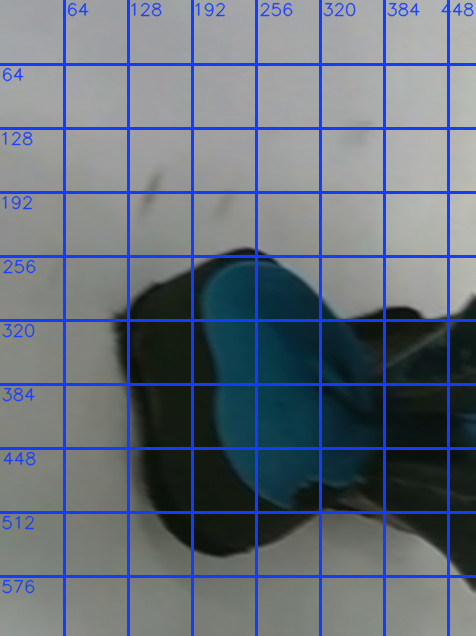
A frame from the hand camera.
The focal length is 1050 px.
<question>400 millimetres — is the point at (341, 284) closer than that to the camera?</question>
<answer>Yep.</answer>
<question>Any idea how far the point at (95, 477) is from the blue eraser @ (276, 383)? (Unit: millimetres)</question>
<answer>29 millimetres.</answer>
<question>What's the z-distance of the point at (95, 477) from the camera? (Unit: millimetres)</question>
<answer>138 millimetres.</answer>
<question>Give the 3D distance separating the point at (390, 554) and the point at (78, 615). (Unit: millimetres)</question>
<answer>63 millimetres.</answer>
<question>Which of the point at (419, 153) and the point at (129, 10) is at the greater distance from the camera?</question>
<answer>The point at (419, 153).</answer>
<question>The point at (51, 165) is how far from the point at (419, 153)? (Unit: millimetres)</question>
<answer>74 millimetres.</answer>
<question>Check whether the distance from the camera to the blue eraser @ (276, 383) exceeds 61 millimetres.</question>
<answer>Yep.</answer>
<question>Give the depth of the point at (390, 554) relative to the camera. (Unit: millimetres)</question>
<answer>176 millimetres.</answer>
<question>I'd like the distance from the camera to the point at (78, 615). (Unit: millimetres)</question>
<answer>134 millimetres.</answer>
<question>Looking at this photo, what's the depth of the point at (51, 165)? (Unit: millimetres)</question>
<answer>138 millimetres.</answer>
